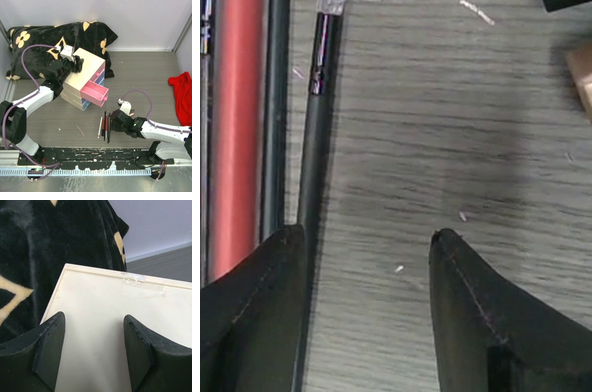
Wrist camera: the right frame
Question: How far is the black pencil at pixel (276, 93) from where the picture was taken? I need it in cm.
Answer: 15.6

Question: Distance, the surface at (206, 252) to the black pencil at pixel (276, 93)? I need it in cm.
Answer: 5.2

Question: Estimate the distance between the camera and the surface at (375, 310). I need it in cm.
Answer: 17.1

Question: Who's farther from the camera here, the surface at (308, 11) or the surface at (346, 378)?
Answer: surface at (346, 378)

